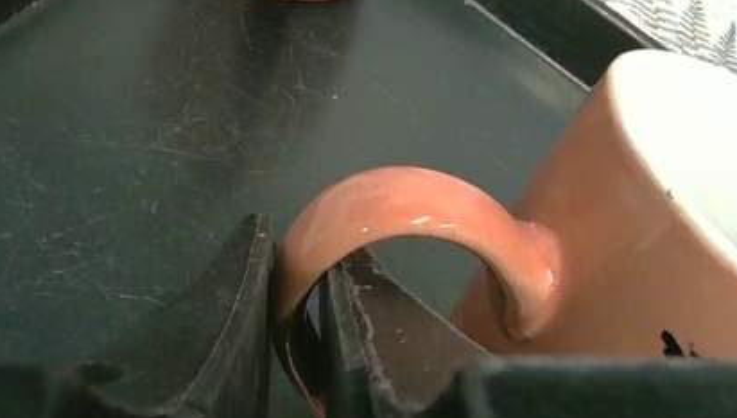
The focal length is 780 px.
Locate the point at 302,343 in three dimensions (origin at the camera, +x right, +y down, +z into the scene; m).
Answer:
(-0.011, 0.022, 0.131)

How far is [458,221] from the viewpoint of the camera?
0.11 metres

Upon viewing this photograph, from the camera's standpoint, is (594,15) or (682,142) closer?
(682,142)

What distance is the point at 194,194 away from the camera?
214mm

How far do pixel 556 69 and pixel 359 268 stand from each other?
0.665 feet

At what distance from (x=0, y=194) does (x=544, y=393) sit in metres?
0.19

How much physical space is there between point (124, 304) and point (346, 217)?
101 mm

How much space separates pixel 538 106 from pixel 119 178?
15.0cm

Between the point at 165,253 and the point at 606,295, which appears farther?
the point at 165,253

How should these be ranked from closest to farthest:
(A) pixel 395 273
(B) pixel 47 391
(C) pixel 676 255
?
(B) pixel 47 391 < (C) pixel 676 255 < (A) pixel 395 273

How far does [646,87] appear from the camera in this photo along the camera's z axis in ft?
0.45

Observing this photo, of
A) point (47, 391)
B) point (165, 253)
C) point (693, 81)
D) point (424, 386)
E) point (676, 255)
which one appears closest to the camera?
point (47, 391)

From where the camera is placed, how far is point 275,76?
24.3 centimetres

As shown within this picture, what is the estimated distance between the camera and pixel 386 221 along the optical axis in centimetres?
11.1

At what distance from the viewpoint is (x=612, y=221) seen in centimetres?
11.3

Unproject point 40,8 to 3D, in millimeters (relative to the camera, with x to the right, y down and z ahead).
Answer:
(-99, -61, 222)

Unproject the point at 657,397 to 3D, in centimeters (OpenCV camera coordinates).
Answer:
(1.2, 0.8, 3.5)

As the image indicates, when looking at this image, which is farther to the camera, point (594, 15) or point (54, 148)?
point (594, 15)

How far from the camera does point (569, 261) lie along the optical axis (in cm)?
12.1

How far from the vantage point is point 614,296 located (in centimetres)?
11.4

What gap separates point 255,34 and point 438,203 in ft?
0.50

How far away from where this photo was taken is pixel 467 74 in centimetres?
27.5
